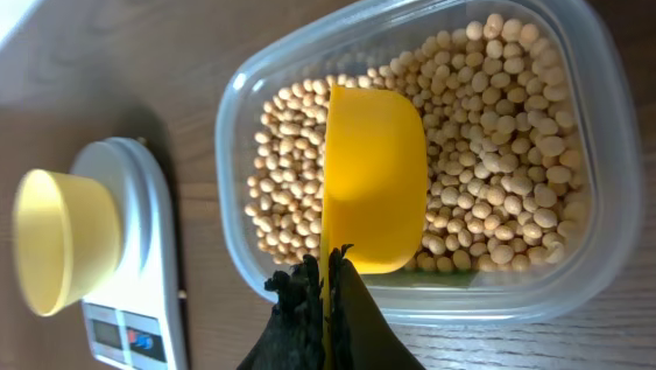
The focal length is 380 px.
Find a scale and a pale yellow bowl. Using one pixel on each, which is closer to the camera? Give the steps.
Scale: pixel (132, 306), depth ≈ 33.8 cm
Pale yellow bowl: pixel (66, 222), depth ≈ 27.7 cm
Depths: 27.7 < 33.8
Closer: pale yellow bowl
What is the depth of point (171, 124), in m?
0.343
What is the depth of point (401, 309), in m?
0.133
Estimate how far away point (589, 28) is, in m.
0.107
